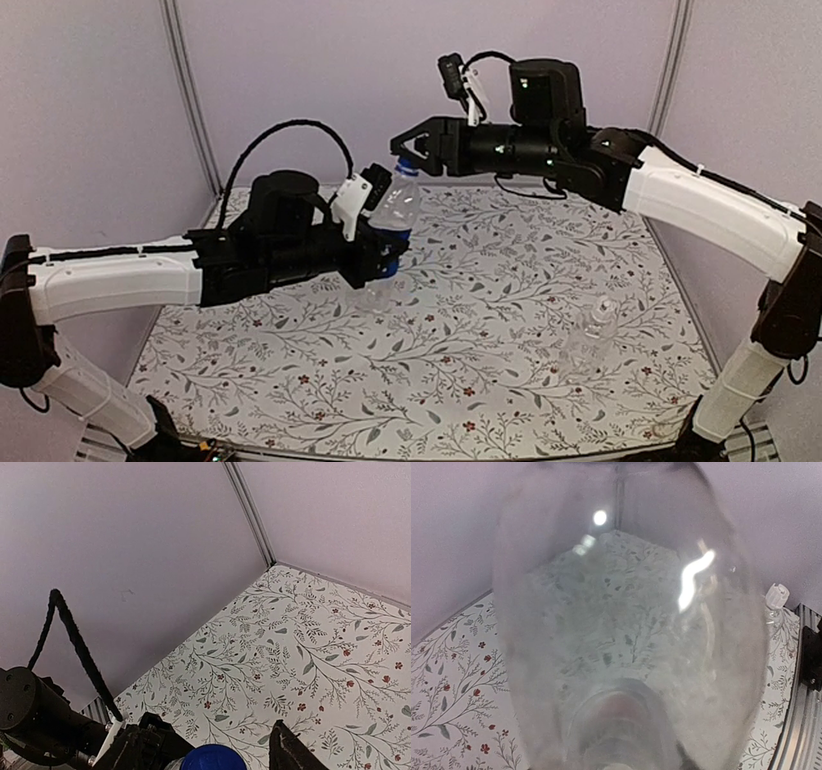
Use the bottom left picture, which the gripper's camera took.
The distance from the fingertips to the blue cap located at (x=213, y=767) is 1.4 cm.
